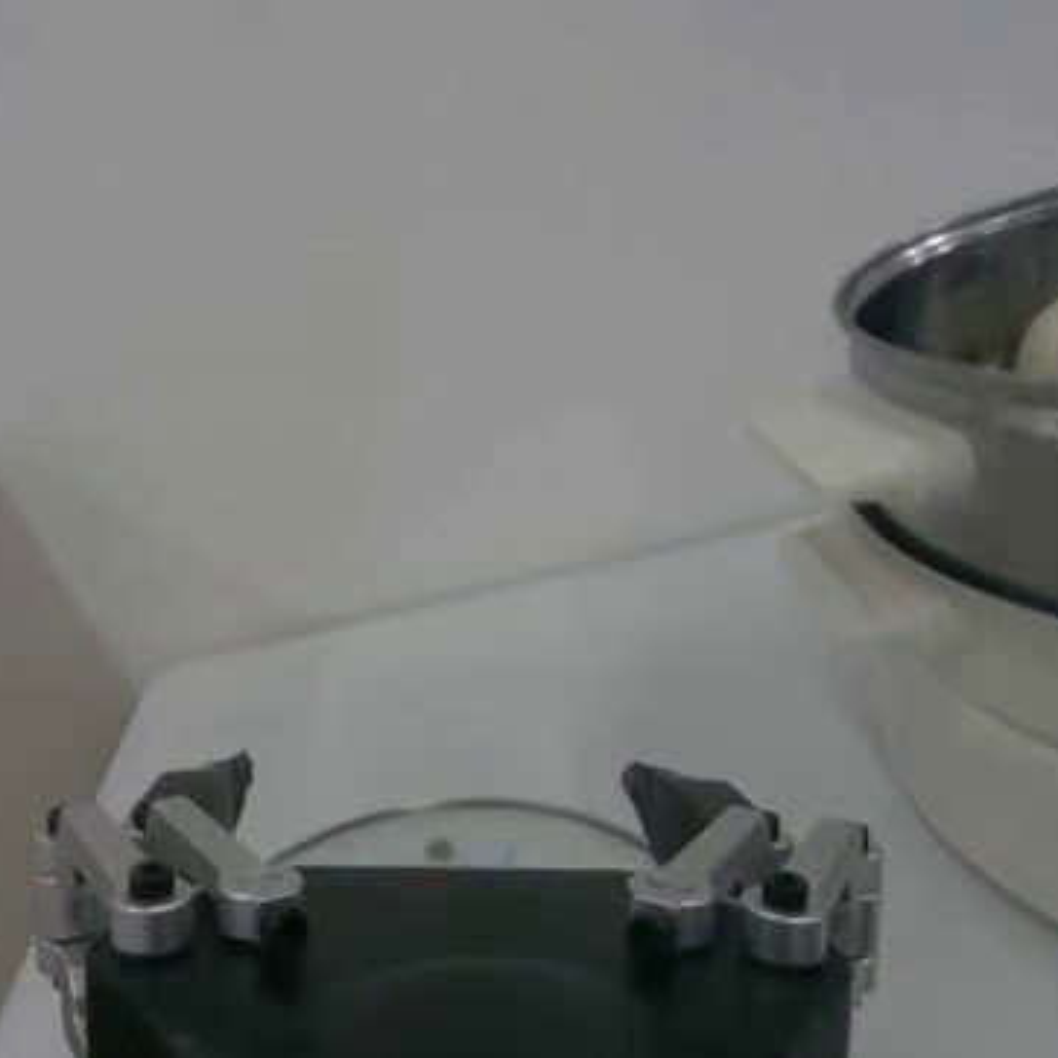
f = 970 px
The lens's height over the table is 34.1 centimetres.
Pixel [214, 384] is 19.0 centimetres above the table.
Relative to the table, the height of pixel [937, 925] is 0.0 centimetres.
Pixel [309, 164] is 30.4 centimetres above the table.
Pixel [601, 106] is 28.9 centimetres above the table.
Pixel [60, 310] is 26.2 centimetres above the table.
